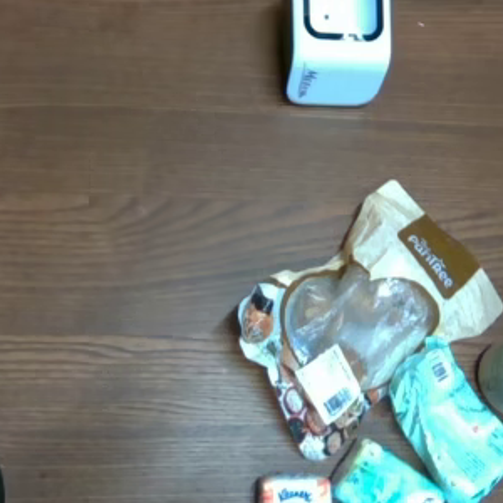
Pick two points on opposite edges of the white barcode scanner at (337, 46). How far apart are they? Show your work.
Physical size ≈ 9.2 cm
Endpoints: (285, 46), (389, 46)
Size in the image = 389 − 285 = 104 px
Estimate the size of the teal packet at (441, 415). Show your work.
Physical size ≈ 11.4 cm
Endpoints: (403, 363), (494, 487)
Size in the image = √((494 − 403)² + (487 − 363)²) = 154 px
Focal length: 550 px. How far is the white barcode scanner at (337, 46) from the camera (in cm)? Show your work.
Distance from the camera = focal length × physical size ÷ size in the image = 550 × 9.2 ÷ 104 = 48.7 cm
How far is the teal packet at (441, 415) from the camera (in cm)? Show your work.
Distance from the camera = focal length × physical size ÷ size in the image = 550 × 11.4 ÷ 154 = 40.7 cm
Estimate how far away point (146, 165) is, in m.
0.481
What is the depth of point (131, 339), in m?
0.435
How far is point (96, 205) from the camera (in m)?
0.463
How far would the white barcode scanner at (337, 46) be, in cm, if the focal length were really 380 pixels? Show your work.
Distance from the camera = focal length × physical size ÷ size in the image = 380 × 9.2 ÷ 104 = 33.6 cm
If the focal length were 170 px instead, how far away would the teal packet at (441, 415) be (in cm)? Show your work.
Distance from the camera = focal length × physical size ÷ size in the image = 170 × 11.4 ÷ 154 = 12.6 cm
